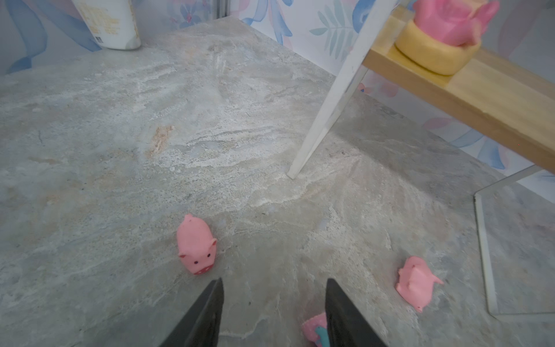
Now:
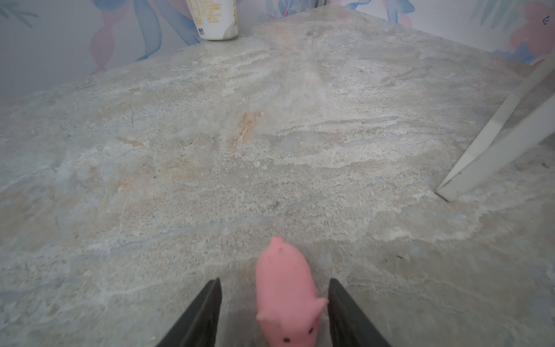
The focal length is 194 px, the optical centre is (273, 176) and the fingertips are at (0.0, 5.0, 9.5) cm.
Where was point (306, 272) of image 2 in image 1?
[206, 229]
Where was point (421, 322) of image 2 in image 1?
[270, 242]
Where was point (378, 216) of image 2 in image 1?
[254, 193]
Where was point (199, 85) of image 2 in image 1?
[107, 100]
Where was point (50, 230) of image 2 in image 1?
out of view
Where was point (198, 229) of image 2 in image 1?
[131, 221]
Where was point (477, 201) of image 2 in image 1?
[307, 177]
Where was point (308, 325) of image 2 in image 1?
[207, 252]
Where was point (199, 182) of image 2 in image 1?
[126, 188]
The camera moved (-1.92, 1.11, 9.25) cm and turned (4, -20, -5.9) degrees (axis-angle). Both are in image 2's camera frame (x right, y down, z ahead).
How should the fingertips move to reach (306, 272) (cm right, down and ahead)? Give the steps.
In image 1: (206, 229)
Lens distortion: small
Corrected for the turn = (206, 229) rotated by (-4, 20, 5.9) degrees = (270, 237)
Disparity in x = 270 − 306 = -36 px
Pixels from centre = 270 − 273 = -3 px
Depth = (focal length × move right − pixels from centre × move ahead) / disparity = (194 × (-1.92) − (-3) × 9.25) / (-36) = (-372.48 − (-27.75)) / (-36) = -344.73 / (-36) = 9.6 cm
Right of the camera ≈ 1.6 cm
Down from the camera ≈ 4.4 cm
Offset = (right, down, depth) − fingertips = (1.6, 4.4, 9.6) − (0.0, 5.0, 9.5) = (1.6, -0.6, 0.1) cm
Between the fingers? yes
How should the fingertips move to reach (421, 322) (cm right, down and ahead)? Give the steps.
In image 1: (270, 242)
Lens distortion: small
Corrected for the turn = (270, 242) rotated by (-4, 20, 5.9) degrees = (333, 265)
Disparity in x = 333 − 421 = -88 px
Pixels from centre = 333 − 273 = 60 px
Depth = (focal length × move right − pixels from centre × move ahead) / disparity = (194 × (-1.92) − 60 × 9.25) / (-88) = (-372.48 − 555) / (-88) = -927.48 / (-88) = 10.5 cm
Right of the camera ≈ 8.0 cm
Down from the camera ≈ 7.4 cm
Offset = (right, down, depth) − fingertips = (8.0, 7.4, 10.5) − (0.0, 5.0, 9.5) = (8.0, 2.4, 1.0) cm
Between the fingers? no
